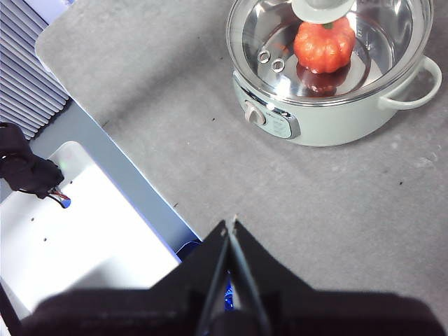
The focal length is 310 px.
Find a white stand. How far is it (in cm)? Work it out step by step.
Position in the image: (92, 239)
Endpoints: (10, 299), (125, 199)
Apparent size = sqrt((125 - 10)^2 + (299 - 199)^2) = 152 px
Actual size: about 25.0 cm
Distance from the camera = focal length * actual size / apparent size = 310 * 25.0 / 152 = 51.0 cm
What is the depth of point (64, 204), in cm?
54.7
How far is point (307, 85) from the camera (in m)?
0.491
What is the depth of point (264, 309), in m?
0.071
